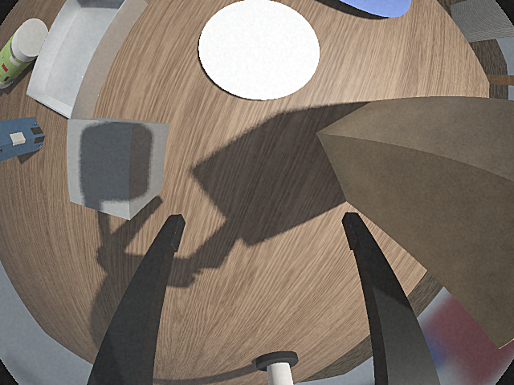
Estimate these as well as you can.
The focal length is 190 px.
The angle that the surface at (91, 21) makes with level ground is 0°.
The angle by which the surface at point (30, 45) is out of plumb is 0°.
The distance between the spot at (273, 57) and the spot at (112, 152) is 137 mm.
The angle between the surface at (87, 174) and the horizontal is 0°.
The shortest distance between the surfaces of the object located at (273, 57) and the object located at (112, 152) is 51 mm.
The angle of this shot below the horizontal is 70°.
